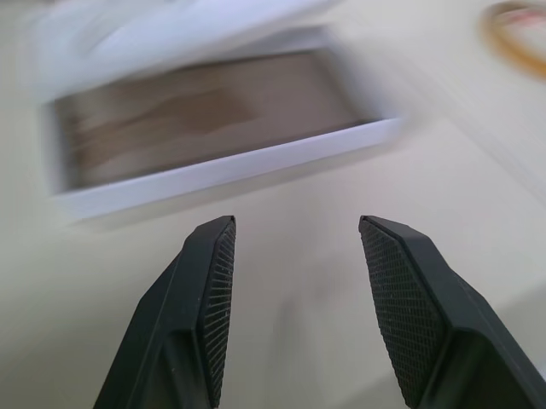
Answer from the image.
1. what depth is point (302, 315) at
11.1 cm
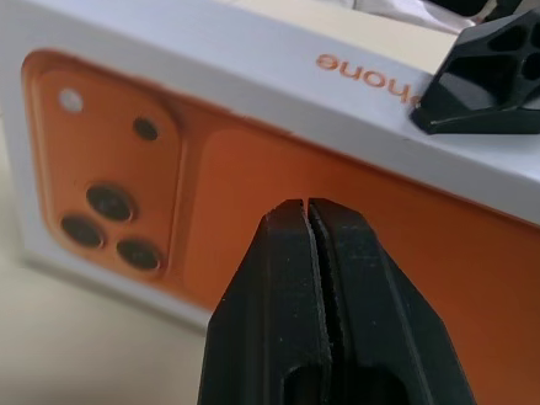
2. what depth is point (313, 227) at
8.9 cm
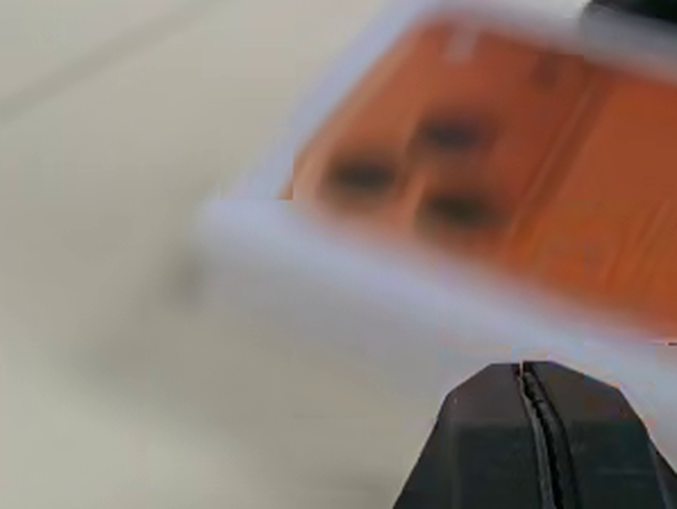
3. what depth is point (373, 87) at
19.2 cm
